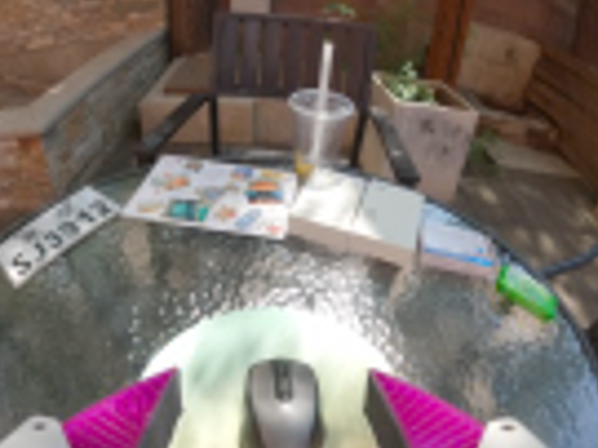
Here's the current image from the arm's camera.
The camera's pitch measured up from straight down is 51 deg.
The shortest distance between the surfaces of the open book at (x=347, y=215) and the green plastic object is 0.11 meters.
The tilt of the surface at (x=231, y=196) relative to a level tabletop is 1 deg.
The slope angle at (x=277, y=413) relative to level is 2 deg.
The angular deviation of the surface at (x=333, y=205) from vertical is 88 deg.
